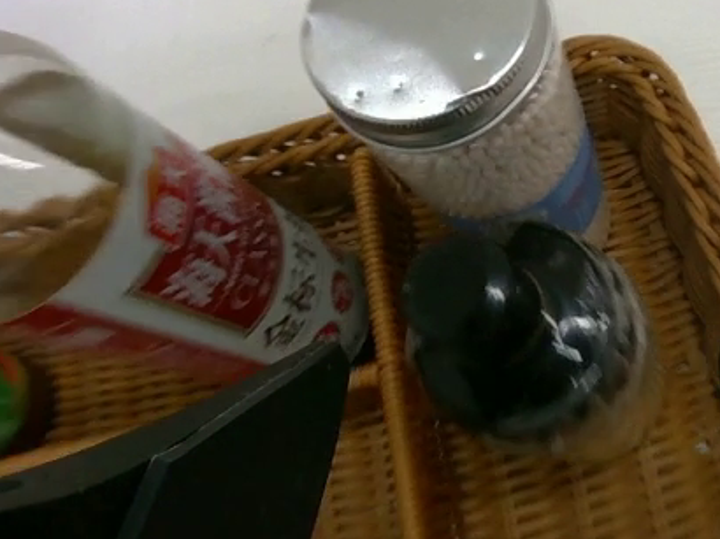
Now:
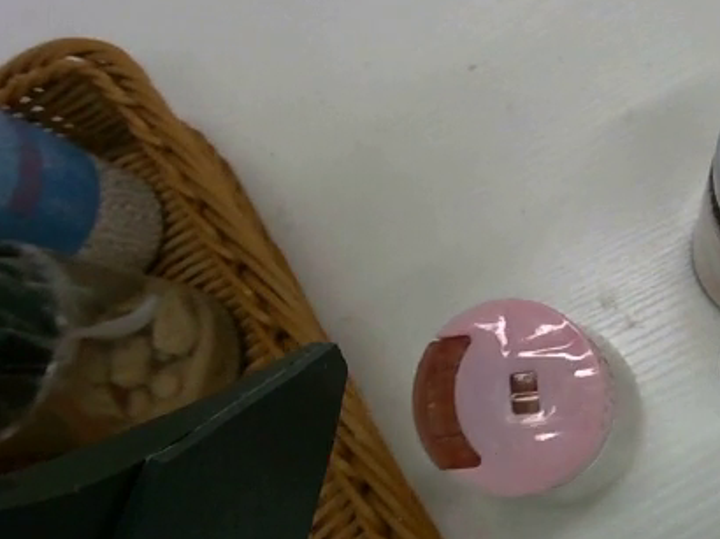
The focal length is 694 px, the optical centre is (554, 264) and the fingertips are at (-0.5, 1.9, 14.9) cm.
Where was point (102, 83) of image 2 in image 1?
[646, 94]
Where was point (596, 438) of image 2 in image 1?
out of view
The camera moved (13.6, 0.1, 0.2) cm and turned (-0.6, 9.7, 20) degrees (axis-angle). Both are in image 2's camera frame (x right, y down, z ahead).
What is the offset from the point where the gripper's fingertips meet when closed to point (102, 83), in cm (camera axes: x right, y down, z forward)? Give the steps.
Same point in image 1: (646, 94)
Lens distortion: small
Without the rotation = (646, 94) rotated by (0.6, -9.7, -20) degrees = (465, 86)
Shift in x = 465 − 102 = 363 px
Pixels from centre = 465 − 554 = -89 px
Depth = (focal length × move right − pixels from centre × move ahead) / shift = (694 × 13.6 − (-89) × 0.2) / 363 = (9438.4 − (-17.8)) / 363 = 9456.2 / 363 = 26.1 cm
Right of the camera ≈ -17.3 cm
Down from the camera ≈ -6.9 cm
Offset = (right, down, depth) − fingertips = (-17.3, -6.9, 26.1) − (-0.5, 1.9, 14.9) = (-16.8, -8.8, 11.2) cm
Between the fingers? no
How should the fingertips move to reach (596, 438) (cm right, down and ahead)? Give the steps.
Same point in image 1: out of view, so can't triangulate
Depth ≈ 16.3 cm
Right of the camera = (x − centre x) × depth / focal length = (596 − 554) × 16.3 / 694 = 1.0 cm
Down from the camera = (y − centre y) × depth / focal length = (438 − 264) × 16.3 / 694 = 4.1 cm
Offset = (right, down, depth) − fingertips = (1.0, 4.1, 16.3) − (-0.5, 1.9, 14.9) = (1.5, 2.2, 1.4) cm
Between the fingers? no
